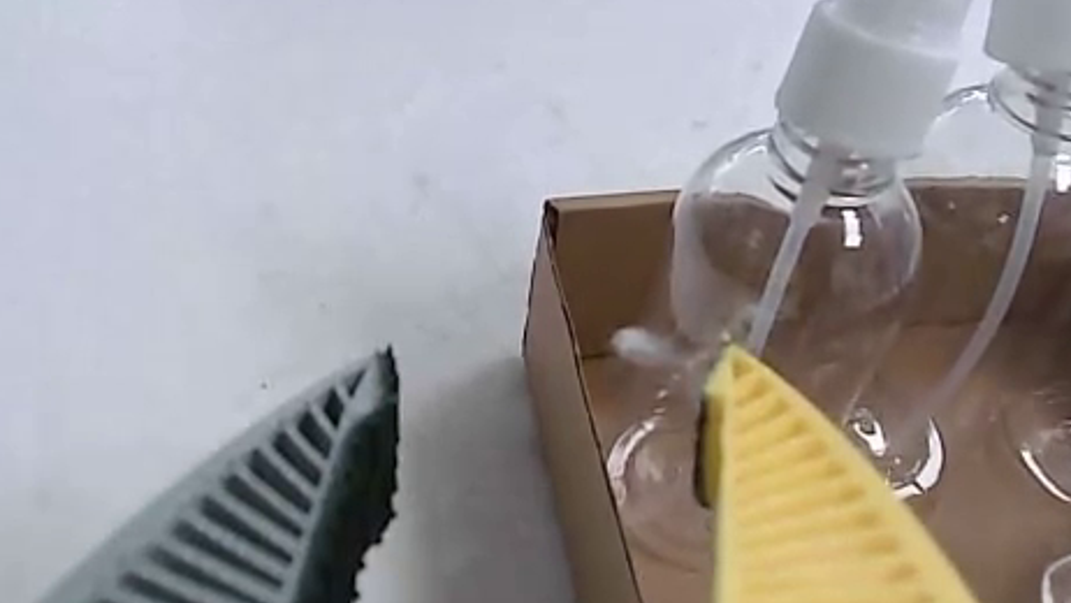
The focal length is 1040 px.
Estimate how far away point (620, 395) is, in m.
0.252
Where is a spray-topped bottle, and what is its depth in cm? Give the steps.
Pixel: (793, 258)
Opposite edges: (695, 176), (919, 235)
Span in the image = sqrt((919 - 695)^2 + (235 - 176)^2) = 232 px
True span ≈ 3.8 cm
Distance = focal length * true span / span in the image = 1040 * 3.8 / 232 = 17.0 cm
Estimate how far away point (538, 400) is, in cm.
25.1
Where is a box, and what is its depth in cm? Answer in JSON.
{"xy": [603, 244], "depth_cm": 24.1}
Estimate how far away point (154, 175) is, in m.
0.307
